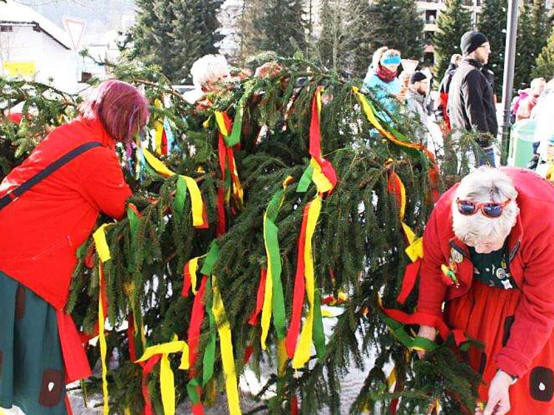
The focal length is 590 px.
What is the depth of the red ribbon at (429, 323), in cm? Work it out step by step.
Endpoints: (383, 308), (464, 337)
True size: about 33.9 cm
Apparent size = sqrt((464 - 383)^2 + (337 - 308)^2) = 86 px
Depth = focal length * true size / apparent size = 590 * 33.9 / 86 = 232.6 cm
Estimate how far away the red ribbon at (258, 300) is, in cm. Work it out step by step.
Endpoints: (266, 268), (253, 325)
True size: about 23.6 cm
Apparent size = sqrt((266 - 253)^2 + (325 - 268)^2) = 58 px
Depth = focal length * true size / apparent size = 590 * 23.6 / 58 = 240.1 cm
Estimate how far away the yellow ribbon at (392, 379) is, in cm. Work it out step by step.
Endpoints: (392, 366), (392, 391)
True size: about 10.8 cm
Apparent size = 391 - 366 = 25 px
Depth = focal length * true size / apparent size = 590 * 10.8 / 25 = 254.9 cm
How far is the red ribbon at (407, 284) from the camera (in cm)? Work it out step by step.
Endpoints: (415, 261), (402, 304)
True size: about 18.0 cm
Apparent size = sqrt((415 - 402)^2 + (304 - 261)^2) = 45 px
Depth = focal length * true size / apparent size = 590 * 18.0 / 45 = 236.0 cm
